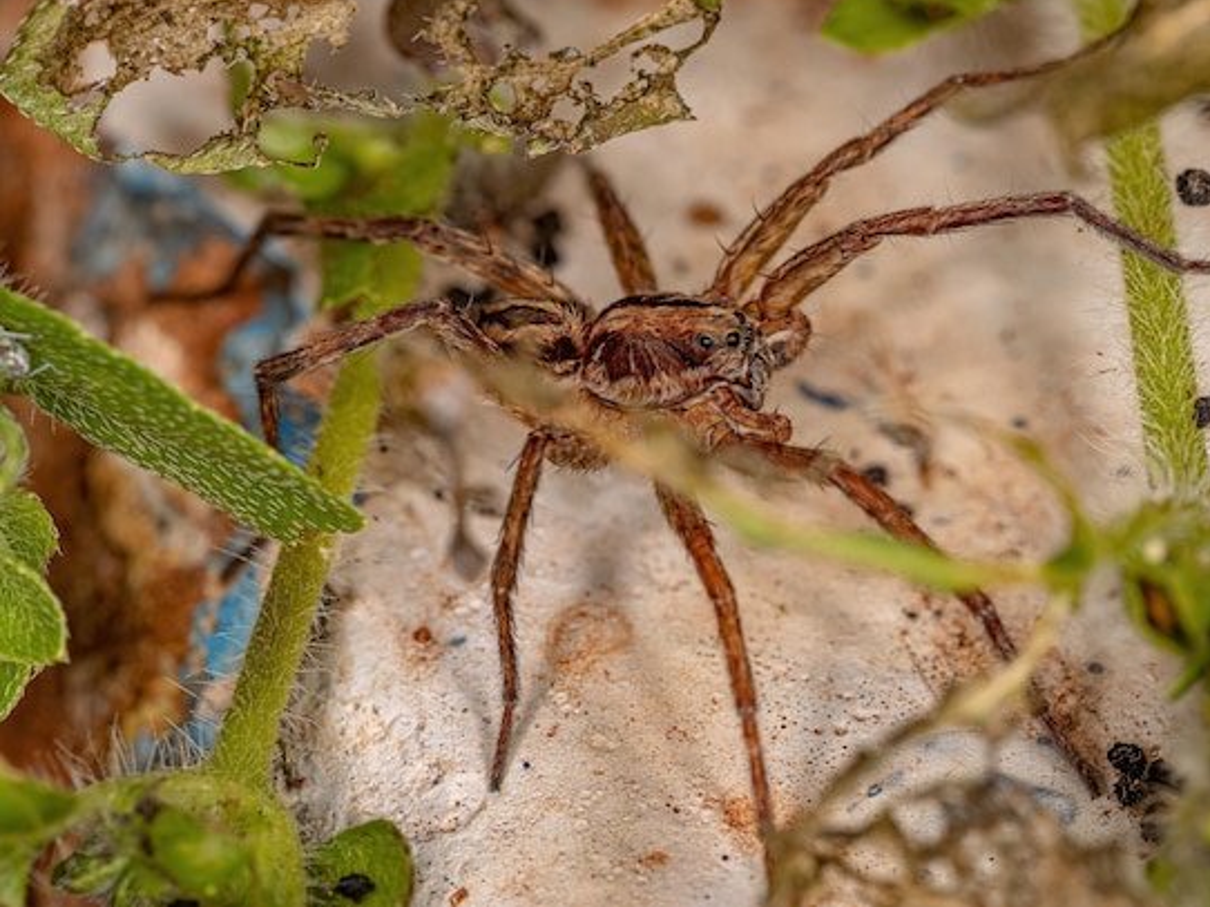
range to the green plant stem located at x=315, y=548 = 0.115 meters
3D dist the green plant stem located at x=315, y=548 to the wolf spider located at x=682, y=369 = 0.022 meters
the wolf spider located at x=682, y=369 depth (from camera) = 0.125 meters
